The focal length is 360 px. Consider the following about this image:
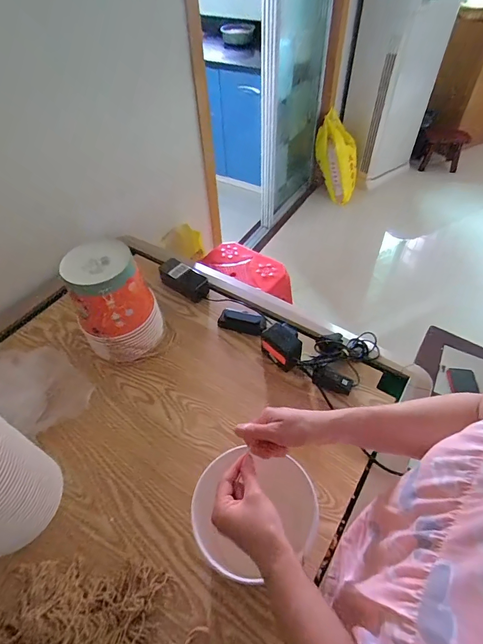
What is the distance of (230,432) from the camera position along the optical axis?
2.216 ft

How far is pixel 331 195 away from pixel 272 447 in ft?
7.54

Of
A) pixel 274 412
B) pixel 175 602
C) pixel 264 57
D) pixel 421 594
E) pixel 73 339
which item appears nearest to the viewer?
pixel 421 594

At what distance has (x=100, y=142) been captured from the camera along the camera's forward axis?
1387mm

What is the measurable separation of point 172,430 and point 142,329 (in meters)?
0.21

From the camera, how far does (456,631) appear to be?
23.7 cm

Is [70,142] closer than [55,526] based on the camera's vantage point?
No

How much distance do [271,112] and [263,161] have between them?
30.0cm

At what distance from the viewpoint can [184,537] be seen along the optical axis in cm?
57.0

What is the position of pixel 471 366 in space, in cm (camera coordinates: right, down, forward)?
(70.6, 13.7, 111.7)

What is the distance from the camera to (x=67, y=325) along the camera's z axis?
86.1 cm

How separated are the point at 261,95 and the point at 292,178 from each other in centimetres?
50.3

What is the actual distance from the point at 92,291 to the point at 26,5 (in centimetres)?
106.5

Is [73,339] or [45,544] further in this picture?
[73,339]

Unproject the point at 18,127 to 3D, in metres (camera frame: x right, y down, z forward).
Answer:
(-0.803, -0.698, 1.306)

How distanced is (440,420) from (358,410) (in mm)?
95

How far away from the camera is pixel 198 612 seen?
0.51 metres

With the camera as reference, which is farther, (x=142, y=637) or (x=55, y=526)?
(x=55, y=526)

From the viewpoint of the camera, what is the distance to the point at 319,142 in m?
2.14

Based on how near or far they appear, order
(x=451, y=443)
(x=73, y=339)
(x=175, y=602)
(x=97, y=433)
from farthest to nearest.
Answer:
(x=73, y=339), (x=97, y=433), (x=175, y=602), (x=451, y=443)

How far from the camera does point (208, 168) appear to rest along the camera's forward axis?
1.55 metres

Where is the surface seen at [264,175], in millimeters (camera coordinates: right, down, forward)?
(150, -946, 2348)

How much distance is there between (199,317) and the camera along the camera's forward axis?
86.1cm
